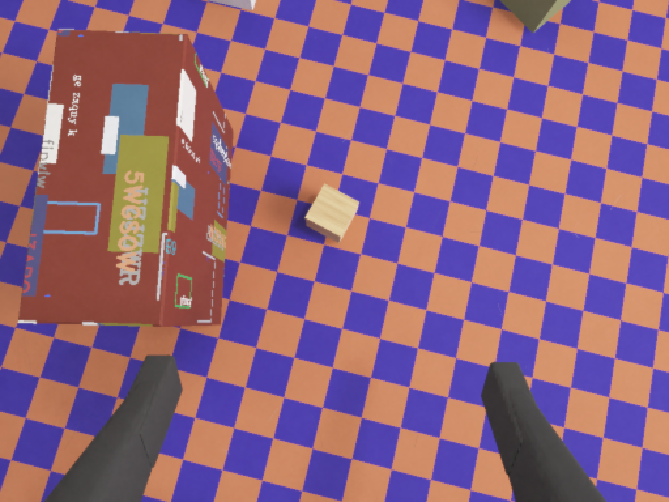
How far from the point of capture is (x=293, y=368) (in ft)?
0.785

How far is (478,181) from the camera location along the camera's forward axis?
0.258m

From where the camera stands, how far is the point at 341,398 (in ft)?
0.780

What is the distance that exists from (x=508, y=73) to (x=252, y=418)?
0.245 metres

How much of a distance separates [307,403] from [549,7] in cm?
25.6

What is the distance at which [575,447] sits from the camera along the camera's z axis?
9.31 inches

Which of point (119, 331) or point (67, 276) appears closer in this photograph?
point (67, 276)

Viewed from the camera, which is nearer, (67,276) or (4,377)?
(67,276)

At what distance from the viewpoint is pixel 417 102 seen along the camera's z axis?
0.265m

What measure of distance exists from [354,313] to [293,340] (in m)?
0.036

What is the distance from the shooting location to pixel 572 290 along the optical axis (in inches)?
9.82

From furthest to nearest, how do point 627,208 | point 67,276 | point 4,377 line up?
1. point 627,208
2. point 4,377
3. point 67,276

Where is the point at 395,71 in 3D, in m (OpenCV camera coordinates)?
(0.036, -0.107, 0.267)

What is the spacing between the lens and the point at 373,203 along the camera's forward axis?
254 millimetres

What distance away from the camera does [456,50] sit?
0.887 ft

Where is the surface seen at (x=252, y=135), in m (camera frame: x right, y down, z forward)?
(-0.047, -0.067, 0.259)

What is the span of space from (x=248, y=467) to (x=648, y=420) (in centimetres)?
21.3
